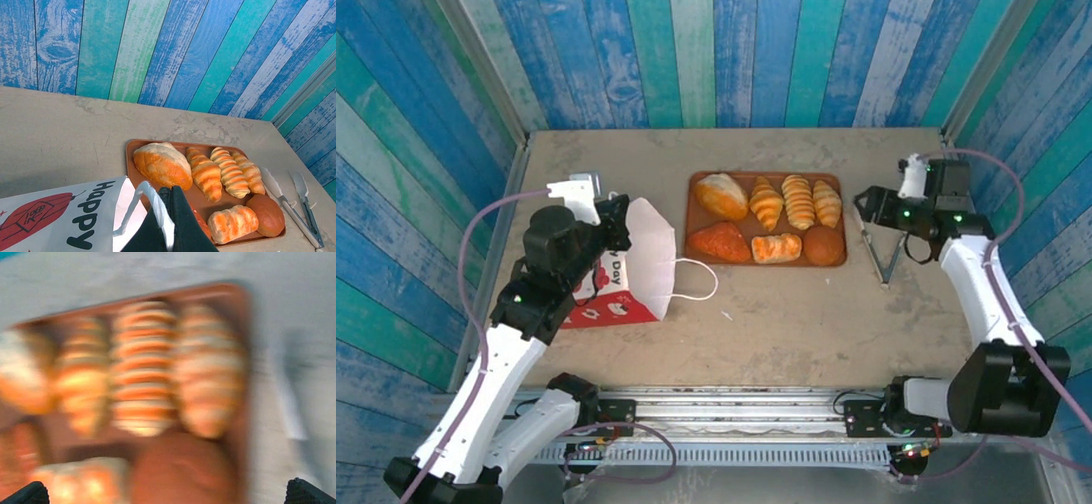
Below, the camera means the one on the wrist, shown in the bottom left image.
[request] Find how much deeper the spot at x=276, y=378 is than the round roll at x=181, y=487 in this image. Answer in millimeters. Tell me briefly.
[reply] by 51 millimeters
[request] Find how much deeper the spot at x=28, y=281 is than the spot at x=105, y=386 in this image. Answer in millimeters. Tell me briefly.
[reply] by 183 millimeters
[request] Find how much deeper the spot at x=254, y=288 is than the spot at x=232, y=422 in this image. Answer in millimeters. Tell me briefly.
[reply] by 47 millimeters
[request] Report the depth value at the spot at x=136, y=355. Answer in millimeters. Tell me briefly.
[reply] It's 307 millimeters away.
